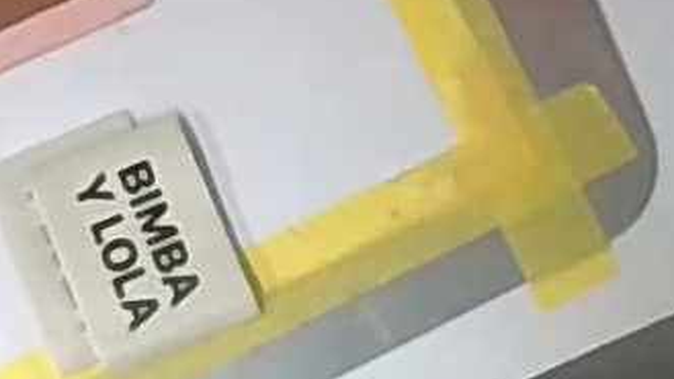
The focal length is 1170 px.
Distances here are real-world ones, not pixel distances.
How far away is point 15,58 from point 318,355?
0.364 ft

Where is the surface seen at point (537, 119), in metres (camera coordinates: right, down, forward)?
(0.053, -0.018, 0.309)

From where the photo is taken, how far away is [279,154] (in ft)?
1.014

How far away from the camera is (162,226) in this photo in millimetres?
299

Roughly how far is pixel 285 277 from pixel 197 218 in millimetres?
27

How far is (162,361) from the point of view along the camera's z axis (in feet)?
0.966

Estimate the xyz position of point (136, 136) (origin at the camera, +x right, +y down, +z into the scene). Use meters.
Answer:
(-0.052, -0.014, 0.304)

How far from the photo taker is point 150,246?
298mm

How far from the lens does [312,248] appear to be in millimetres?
304

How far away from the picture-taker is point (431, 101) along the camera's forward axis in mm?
310

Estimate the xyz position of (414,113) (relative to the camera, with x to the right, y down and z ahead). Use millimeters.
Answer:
(21, -20, 310)

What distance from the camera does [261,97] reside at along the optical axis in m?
0.312

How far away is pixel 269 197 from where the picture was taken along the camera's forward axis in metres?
0.306

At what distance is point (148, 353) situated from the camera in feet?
0.964

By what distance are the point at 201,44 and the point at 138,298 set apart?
70mm

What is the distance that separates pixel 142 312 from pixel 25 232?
3.6 centimetres

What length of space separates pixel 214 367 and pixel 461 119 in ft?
0.299

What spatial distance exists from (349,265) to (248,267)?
0.026 meters
